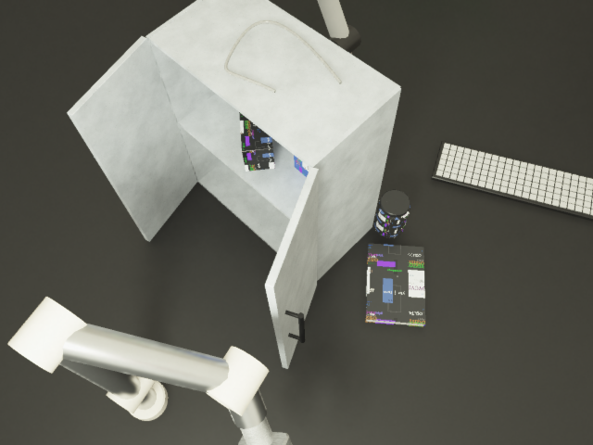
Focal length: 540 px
Q: How far away does the keyboard at pixel (x=520, y=181) sit from the point where this was shot? Roughly is fine.
A: ~1.5 meters
Q: Find the distance between the book at pixel (x=396, y=285) and the camera. Roughly is fine.
A: ~1.4 meters
Q: Range to the jar at pixel (x=392, y=213)? Roughly is fine.
A: ~1.3 meters
Q: In terms of distance to the camera, which is greater: the point at (x=369, y=292) or the point at (x=392, y=108)?
A: the point at (x=369, y=292)
Q: For this photo, is the point at (x=422, y=324) or the point at (x=395, y=171) closer to the camera?
A: the point at (x=422, y=324)
